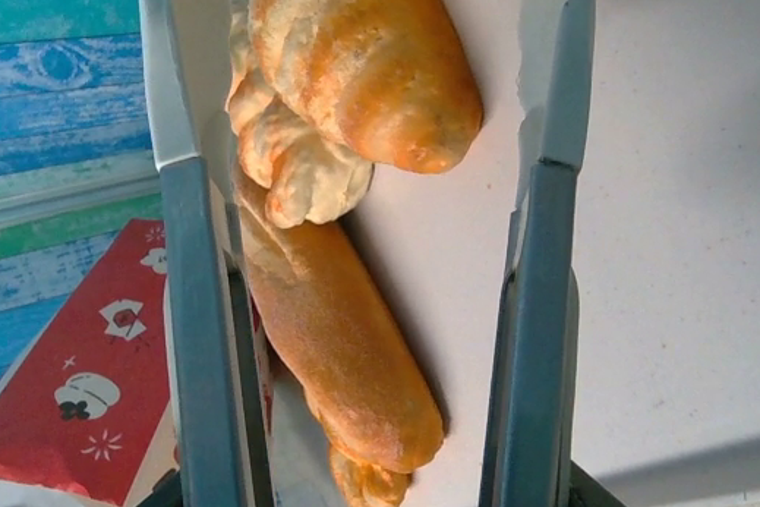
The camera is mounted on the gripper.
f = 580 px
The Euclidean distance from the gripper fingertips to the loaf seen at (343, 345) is 0.154 metres.
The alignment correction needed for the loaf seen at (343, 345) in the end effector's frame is 0.015 metres to the left and 0.067 metres down.
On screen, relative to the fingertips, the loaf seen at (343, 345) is higher.
